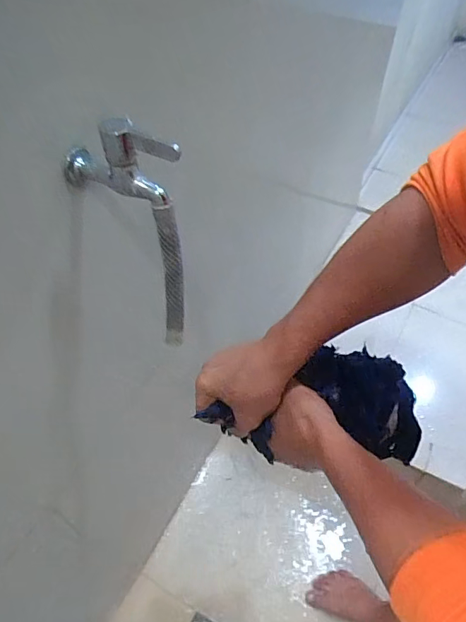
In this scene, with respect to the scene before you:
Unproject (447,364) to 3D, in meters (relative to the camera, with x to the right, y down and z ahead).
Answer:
(0.674, 0.168, 1.409)

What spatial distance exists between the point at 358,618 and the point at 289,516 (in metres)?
0.260

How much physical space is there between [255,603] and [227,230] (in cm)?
149.6

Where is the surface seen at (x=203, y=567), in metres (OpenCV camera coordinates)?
(-0.071, 0.626, 1.091)

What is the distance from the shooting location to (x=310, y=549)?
3.670 ft

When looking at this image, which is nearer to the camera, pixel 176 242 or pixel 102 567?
pixel 176 242

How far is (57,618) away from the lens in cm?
103.0

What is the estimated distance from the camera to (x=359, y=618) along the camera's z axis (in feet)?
3.354

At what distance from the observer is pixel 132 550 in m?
1.099

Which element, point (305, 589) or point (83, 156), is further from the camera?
point (305, 589)

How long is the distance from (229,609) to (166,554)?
0.629 feet

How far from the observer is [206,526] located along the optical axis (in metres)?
1.143

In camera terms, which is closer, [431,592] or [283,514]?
[431,592]

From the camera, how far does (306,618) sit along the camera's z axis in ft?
3.368

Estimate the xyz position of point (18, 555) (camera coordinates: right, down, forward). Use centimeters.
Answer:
(-47.8, 54.3, 99.6)

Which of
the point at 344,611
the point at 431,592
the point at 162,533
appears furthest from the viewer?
the point at 162,533

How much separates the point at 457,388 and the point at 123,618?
112.2cm

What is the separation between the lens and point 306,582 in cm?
107.5

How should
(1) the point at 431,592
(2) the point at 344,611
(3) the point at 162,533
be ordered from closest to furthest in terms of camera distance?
(1) the point at 431,592
(2) the point at 344,611
(3) the point at 162,533

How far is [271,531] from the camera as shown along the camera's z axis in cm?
114.3

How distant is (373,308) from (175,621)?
97.2cm

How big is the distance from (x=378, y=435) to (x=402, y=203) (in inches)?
10.57

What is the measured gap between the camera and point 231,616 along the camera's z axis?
1035 mm
